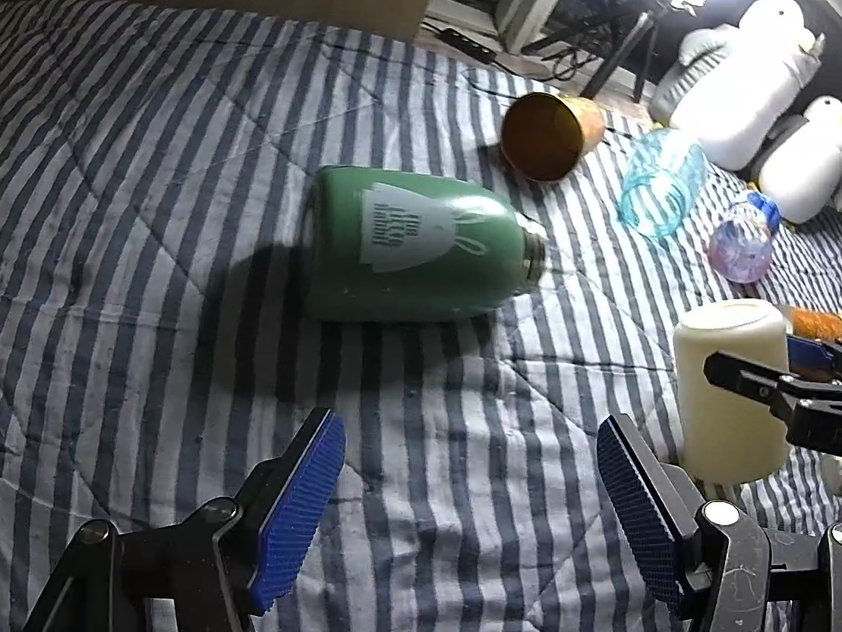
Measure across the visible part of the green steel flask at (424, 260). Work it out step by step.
Real span ~ 7.3 cm
Edges: (424, 175), (424, 321)
Span in pixels = 321 - 175 = 146 px
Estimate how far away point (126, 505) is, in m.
0.147
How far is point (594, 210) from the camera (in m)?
0.390
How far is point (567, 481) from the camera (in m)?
0.240
